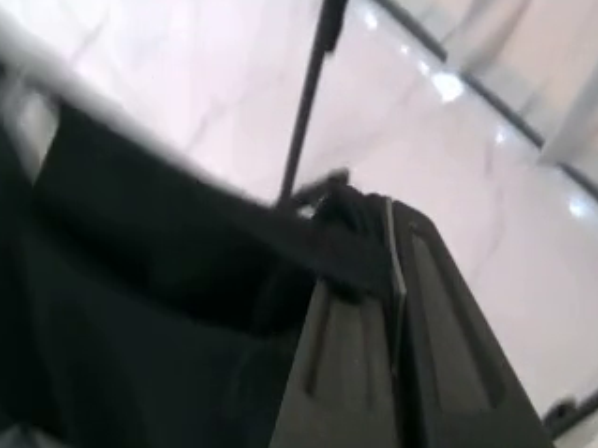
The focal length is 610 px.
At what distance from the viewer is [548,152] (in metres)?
1.65

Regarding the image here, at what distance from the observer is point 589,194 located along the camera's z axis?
1629 mm

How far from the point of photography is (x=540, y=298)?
139.8 centimetres

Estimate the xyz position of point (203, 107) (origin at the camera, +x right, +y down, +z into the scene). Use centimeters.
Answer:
(-24.6, -29.7, 157.7)

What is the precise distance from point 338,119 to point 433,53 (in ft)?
1.54

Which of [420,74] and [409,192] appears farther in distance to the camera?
[420,74]

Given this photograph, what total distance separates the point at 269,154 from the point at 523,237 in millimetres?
674

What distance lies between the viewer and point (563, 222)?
1568mm

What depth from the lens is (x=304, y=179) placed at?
1.49m

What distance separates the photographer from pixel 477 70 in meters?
1.80

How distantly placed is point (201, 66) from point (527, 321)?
1069 mm

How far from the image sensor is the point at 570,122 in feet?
5.17

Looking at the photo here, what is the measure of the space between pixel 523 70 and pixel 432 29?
0.34 m

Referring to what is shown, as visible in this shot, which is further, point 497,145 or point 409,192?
point 497,145

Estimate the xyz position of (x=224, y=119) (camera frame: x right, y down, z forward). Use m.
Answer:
(-0.192, -0.266, 1.561)

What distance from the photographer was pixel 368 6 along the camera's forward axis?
1996 millimetres

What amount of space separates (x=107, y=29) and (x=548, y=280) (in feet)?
4.38

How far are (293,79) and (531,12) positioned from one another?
0.67 meters

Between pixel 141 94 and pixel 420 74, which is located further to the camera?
pixel 420 74

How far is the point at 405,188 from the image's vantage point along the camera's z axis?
1530 millimetres

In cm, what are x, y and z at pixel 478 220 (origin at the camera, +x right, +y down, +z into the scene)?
(45.3, -0.9, 151.6)
